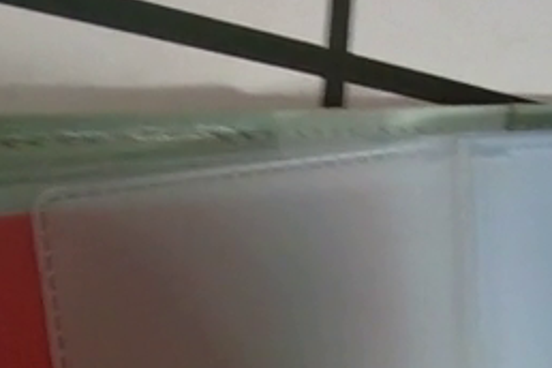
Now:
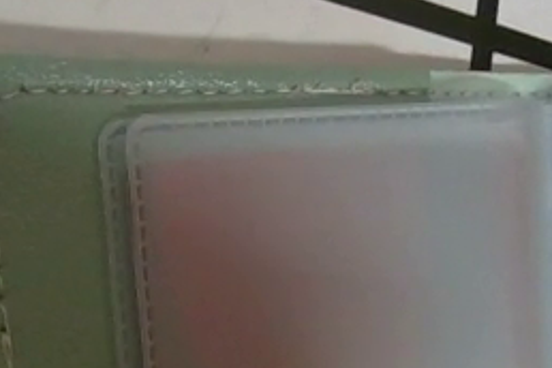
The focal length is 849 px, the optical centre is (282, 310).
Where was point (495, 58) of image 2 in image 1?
[349, 90]
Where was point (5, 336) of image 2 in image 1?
out of view
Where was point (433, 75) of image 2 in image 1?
[281, 115]
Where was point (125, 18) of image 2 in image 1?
out of view
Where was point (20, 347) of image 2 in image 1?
out of view
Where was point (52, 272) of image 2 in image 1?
out of view
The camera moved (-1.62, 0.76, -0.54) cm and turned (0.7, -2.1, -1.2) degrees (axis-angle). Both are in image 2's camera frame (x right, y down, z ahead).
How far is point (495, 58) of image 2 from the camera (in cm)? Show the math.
Match in image 1: (349, 90)
Lens distortion: small
Corrected for the turn = (349, 90) rotated by (-0.7, 2.1, 1.2) degrees = (385, 102)
Parallax in x = 385 - 495 = -110 px
Pixels from centre = 385 - 282 = 103 px
Depth = (focal length * move right - pixels from centre * move ahead) / parallax = (849 * (-1.62) - 103 * (-0.54)) / (-110) = (-1375.38 - (-55.62)) / (-110) = -1319.76 / (-110) = 12.0 cm
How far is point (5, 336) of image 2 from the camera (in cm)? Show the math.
Match in image 1: out of view, so can't triangulate
Estimated depth ≈ 8.7 cm
